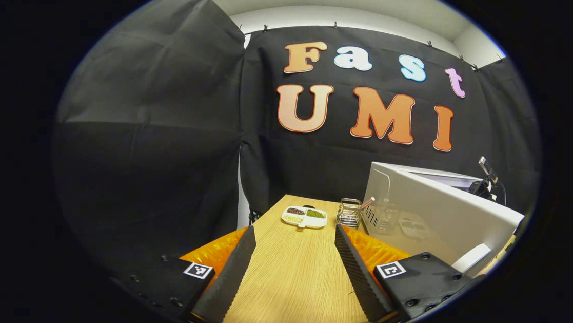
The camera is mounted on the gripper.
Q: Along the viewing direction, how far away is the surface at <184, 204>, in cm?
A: I'd say 60.9 centimeters.
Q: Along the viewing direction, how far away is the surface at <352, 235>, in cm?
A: I'd say 12.1 centimeters.
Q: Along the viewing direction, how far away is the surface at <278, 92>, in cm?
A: I'd say 93.0 centimeters.
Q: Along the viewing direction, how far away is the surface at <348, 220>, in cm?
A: I'd say 50.3 centimeters.
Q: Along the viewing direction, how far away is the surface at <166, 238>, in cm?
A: I'd say 49.0 centimeters.
